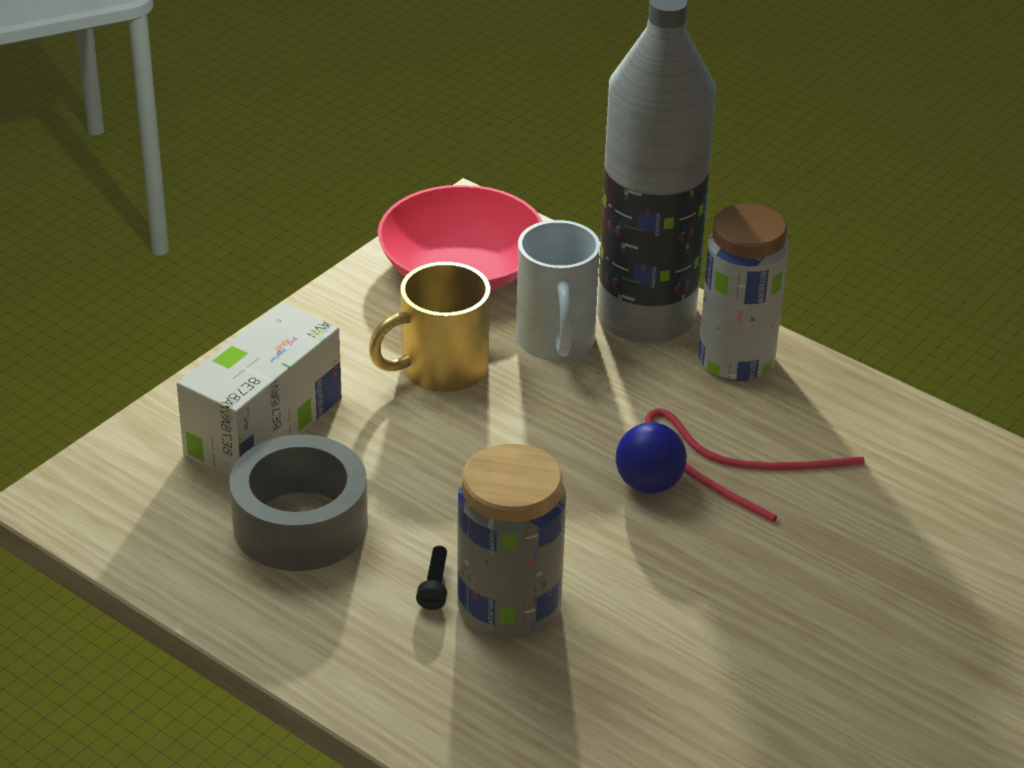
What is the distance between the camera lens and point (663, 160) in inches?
72.94

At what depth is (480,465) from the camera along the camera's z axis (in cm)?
164.0

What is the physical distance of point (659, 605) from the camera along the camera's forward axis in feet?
5.646

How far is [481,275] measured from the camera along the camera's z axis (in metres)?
1.907

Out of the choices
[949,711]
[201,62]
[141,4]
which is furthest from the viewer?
[201,62]

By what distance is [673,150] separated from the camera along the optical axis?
184.8cm

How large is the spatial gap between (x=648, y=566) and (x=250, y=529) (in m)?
0.307

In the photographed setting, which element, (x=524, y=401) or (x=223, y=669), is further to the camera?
(x=524, y=401)

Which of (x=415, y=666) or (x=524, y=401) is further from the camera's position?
(x=524, y=401)

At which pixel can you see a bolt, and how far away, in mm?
(434, 586), 1700 mm

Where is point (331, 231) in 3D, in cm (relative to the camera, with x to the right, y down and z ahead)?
(-29.4, -24.8, 369.4)

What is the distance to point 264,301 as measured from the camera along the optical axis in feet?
11.629

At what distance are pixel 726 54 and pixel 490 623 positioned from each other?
2627 millimetres

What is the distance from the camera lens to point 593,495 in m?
1.816

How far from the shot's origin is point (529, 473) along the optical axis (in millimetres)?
1634

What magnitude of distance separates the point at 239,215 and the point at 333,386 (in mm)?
1885

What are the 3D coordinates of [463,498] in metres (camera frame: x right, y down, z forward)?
(-0.035, 0.083, 1.637)

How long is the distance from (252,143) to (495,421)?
6.888 ft
